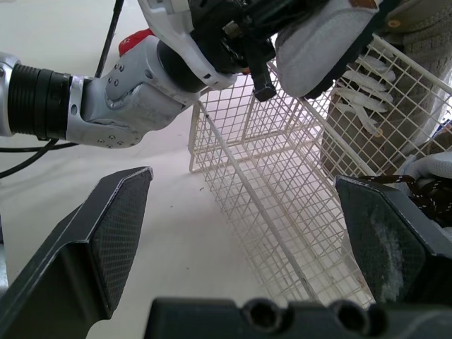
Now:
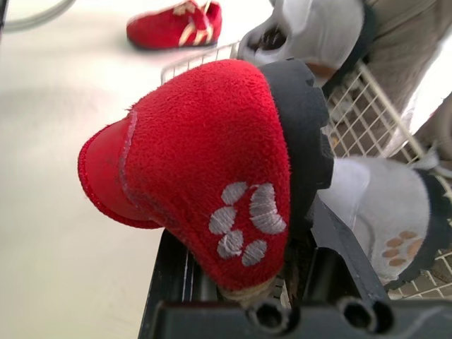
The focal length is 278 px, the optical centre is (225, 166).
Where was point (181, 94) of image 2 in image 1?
moved
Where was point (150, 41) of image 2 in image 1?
hidden
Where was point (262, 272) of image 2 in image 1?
moved
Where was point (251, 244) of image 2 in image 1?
out of view
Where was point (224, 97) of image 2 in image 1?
moved
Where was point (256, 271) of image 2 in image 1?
moved
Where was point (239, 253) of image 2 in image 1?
out of view
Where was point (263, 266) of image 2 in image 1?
moved
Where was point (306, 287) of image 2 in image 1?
on the gripper
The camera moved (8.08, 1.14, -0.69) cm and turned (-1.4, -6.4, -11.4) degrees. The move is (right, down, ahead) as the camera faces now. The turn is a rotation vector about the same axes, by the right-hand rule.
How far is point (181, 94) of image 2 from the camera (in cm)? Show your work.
Match in image 1: it moved, so can't triangulate
Depth by eye ~ 6.0 cm
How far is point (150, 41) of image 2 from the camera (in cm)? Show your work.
Match in image 1: hidden, so can't triangulate
Depth by eye ~ 43.9 cm
